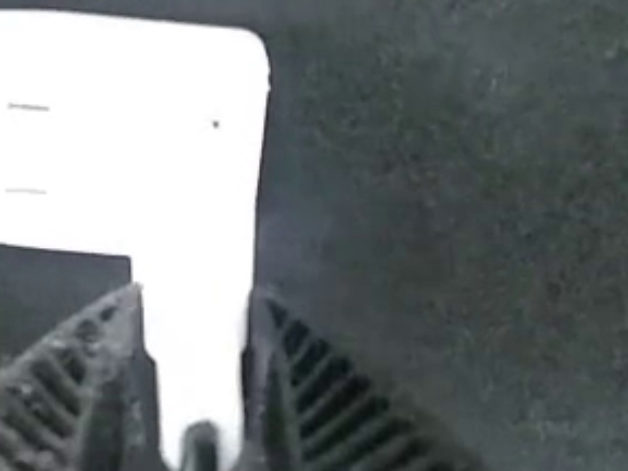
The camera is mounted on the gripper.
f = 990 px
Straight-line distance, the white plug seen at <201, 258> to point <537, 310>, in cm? 6.1
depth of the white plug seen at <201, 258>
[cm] 12.6
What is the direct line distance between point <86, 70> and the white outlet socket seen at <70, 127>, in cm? 0.7
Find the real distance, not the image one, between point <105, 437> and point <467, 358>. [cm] 7.4
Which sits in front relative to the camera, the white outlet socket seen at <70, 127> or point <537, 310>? white outlet socket seen at <70, 127>
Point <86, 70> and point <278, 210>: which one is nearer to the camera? point <86, 70>
